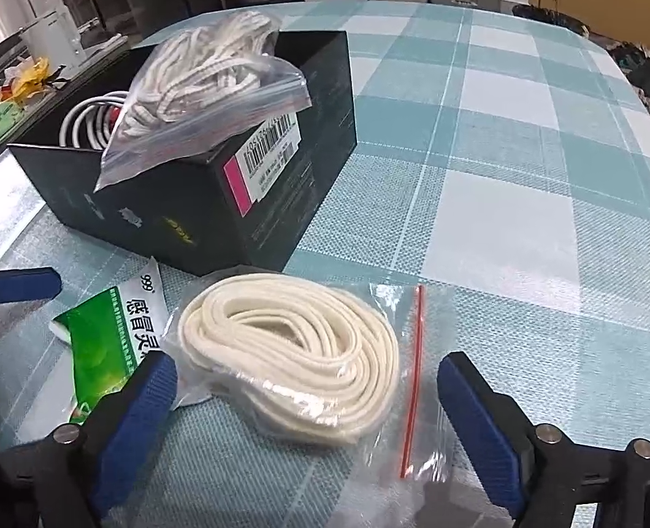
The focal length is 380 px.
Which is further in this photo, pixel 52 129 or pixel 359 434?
pixel 52 129

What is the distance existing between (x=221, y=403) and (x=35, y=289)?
130 mm

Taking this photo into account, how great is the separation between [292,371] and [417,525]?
68mm

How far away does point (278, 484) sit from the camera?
11.4 cm

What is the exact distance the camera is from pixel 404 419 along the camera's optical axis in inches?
4.88

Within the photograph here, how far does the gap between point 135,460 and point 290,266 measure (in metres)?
0.11

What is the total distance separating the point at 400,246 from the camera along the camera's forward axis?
6.75 inches

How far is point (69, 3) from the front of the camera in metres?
1.95

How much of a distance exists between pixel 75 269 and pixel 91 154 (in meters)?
0.10

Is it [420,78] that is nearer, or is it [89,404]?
[89,404]

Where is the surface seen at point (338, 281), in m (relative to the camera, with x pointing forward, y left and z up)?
(0.164, -0.006, -0.007)

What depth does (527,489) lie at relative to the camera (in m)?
0.06

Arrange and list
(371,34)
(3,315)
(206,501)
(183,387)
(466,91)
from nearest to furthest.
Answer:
(206,501) → (183,387) → (3,315) → (466,91) → (371,34)

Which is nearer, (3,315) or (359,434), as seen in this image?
(359,434)

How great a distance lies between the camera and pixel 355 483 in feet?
0.37

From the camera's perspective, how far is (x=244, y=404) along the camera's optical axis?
0.12m

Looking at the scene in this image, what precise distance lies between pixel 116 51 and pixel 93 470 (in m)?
1.24

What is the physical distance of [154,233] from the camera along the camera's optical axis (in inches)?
6.18

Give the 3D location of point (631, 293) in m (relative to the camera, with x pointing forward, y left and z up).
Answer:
(0.137, -0.149, -0.015)

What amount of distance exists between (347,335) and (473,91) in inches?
8.99

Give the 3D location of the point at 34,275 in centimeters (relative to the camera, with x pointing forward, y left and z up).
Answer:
(16.0, 15.8, -0.7)

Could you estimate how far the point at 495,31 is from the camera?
13.48 inches

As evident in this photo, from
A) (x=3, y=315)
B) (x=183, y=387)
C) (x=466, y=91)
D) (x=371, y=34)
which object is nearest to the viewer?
(x=183, y=387)
